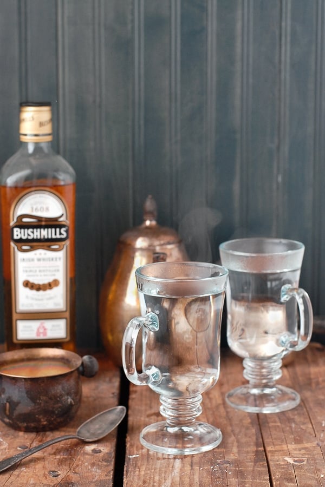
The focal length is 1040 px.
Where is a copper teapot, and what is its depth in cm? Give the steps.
Location: (123, 275)
Endpoints: (104, 344), (156, 205)
Size in the image = sqrt((156 - 104)^2 + (344 - 205)^2) = 148 px
Real size ≈ 15.3 cm
Distance = focal length * real size / size in the image = 1040 * 15.3 / 148 = 107.5 cm
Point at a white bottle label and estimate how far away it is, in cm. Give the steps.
Location: (40, 265)
Endpoints: (39, 190), (41, 339)
Size in the image = sqrt((41 - 39)^2 + (339 - 190)^2) = 149 px
Real size ≈ 15.1 cm
Distance = focal length * real size / size in the image = 1040 * 15.1 / 149 = 105.4 cm
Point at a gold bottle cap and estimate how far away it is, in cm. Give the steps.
Location: (36, 122)
Endpoints: (35, 141), (36, 102)
Size in the image = sqrt((36 - 35)^2 + (141 - 102)^2) = 39 px
Real size ≈ 3.9 cm
Distance = focal length * real size / size in the image = 1040 * 3.9 / 39 = 104.0 cm
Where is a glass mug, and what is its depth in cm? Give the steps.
Location: (177, 349)
Endpoints: (177, 453), (179, 263)
Size in the image = sqrt((179 - 177)^2 + (453 - 263)^2) = 190 px
Real size ≈ 16.6 cm
Distance = focal length * real size / size in the image = 1040 * 16.6 / 190 = 90.9 cm
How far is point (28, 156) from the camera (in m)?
1.058
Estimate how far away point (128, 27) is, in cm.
109.8
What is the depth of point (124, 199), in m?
1.129
